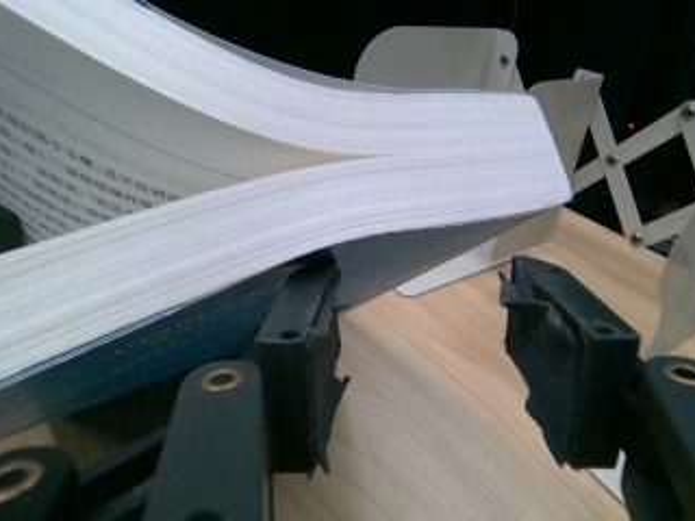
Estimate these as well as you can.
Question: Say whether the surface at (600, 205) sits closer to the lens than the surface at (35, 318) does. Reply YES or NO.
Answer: NO

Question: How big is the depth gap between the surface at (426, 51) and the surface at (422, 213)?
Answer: 23.6 cm

